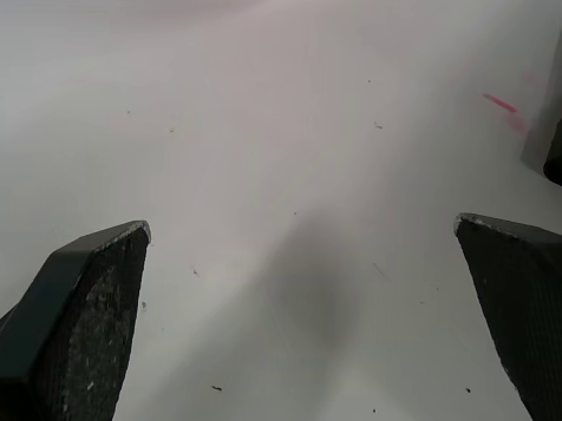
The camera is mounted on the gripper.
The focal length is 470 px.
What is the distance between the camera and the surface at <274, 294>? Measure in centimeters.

about 13.8 cm

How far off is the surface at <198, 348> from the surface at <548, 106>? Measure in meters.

about 0.163 m

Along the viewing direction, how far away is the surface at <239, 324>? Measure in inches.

about 5.2 in

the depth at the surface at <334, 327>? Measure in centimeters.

about 13.4 cm

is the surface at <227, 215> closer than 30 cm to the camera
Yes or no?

yes

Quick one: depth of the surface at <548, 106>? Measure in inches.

about 7.4 in

